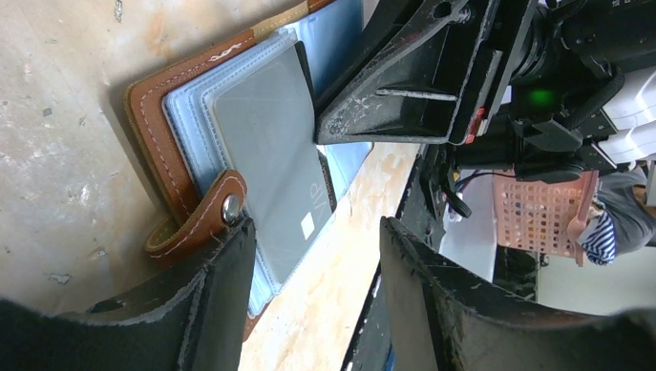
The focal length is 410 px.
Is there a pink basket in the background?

Yes, there is a pink plastic basket in the background.

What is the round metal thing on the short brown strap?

It is a snap button.

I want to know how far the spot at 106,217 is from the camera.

approximately 10.9 centimetres

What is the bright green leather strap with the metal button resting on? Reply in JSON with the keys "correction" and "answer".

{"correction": "The strap is brown, not bright green.", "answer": "It lies at the edge of the stacked blue and grey item, over the tabletop."}

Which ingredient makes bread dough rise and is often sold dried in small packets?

Yeast

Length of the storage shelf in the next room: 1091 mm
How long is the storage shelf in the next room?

The storage shelf in the next room is 1091 mm long.

